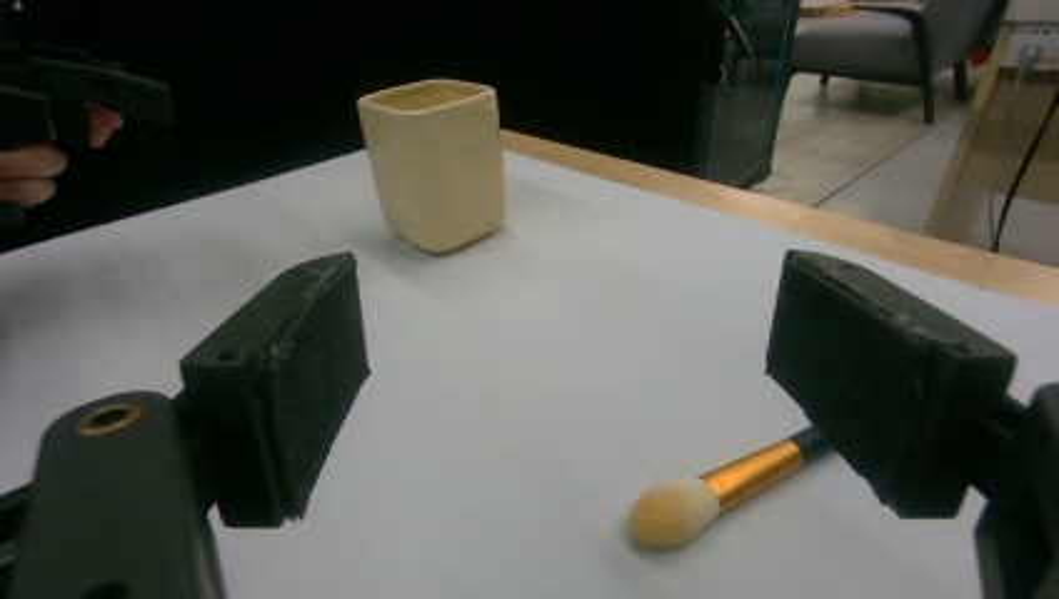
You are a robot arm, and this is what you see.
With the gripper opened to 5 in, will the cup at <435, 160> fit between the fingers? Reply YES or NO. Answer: YES.
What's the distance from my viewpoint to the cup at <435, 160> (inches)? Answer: Depth: 14.8 in.
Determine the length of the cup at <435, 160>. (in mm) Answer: About 140 mm.
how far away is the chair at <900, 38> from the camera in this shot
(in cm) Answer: About 273.5 cm from the camera.
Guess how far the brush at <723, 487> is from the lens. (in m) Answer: I'd estimate 0.215 m.
